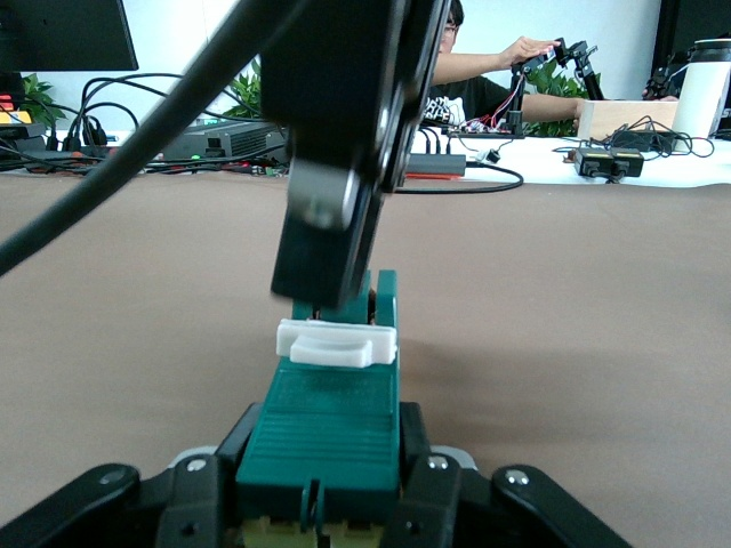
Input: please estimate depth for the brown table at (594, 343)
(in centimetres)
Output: 23.1 cm.
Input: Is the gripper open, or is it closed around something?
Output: The gripper is closed around an object.
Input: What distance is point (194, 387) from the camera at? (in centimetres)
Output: 19.7 cm.
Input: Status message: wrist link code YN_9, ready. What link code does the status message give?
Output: The code is YN_9.
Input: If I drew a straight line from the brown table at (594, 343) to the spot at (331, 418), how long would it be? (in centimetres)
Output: 16.2 cm.
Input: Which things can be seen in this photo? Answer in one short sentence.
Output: There is a gripper holding a green device with a white tab, a brown table, black cables, a monitor, green plants, a person and a small robot arm.
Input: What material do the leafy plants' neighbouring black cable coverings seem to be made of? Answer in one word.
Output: Rubber
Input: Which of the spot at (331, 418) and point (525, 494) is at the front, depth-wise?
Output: Point (525, 494).
